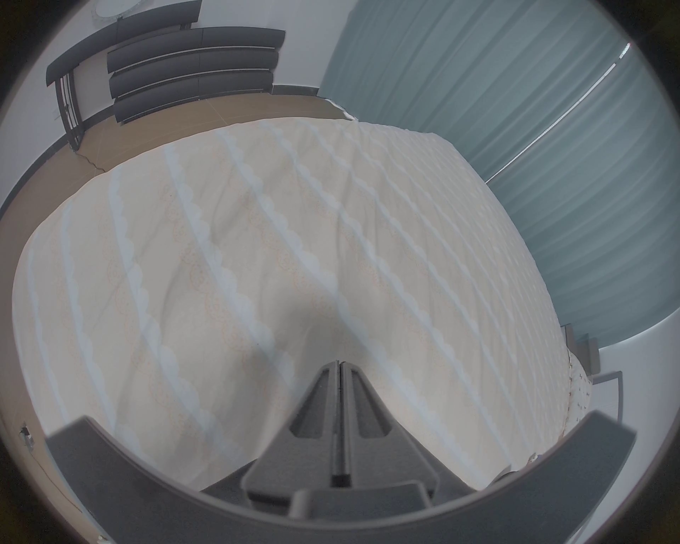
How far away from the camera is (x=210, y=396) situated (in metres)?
0.104

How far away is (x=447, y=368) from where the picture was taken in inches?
7.61

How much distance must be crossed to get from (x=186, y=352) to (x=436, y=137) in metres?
1.049

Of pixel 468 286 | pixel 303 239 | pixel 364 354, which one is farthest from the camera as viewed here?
pixel 468 286

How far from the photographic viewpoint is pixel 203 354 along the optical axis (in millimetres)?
114

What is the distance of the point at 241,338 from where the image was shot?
131mm

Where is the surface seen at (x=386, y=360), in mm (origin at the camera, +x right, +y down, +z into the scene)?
(47, 88, 169)

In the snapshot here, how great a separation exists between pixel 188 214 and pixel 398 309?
24.1 centimetres

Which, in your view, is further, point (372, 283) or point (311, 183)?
point (311, 183)

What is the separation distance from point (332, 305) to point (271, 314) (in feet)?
0.182

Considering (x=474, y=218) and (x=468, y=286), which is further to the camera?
(x=474, y=218)

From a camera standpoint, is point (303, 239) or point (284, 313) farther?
point (303, 239)

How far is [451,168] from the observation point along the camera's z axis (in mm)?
519

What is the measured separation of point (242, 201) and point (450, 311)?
296mm

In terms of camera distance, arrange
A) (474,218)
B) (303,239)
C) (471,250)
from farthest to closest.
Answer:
(474,218), (471,250), (303,239)

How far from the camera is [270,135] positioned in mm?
227

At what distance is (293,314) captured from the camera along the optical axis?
154mm

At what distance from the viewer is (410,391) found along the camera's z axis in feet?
0.540

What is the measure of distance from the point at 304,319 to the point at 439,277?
202mm

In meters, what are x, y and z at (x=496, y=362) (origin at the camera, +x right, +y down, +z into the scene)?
(0.276, 0.159, 0.238)

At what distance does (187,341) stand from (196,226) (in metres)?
0.104

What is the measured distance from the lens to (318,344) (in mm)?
152

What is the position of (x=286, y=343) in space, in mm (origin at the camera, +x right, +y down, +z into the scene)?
(-43, 59, 142)
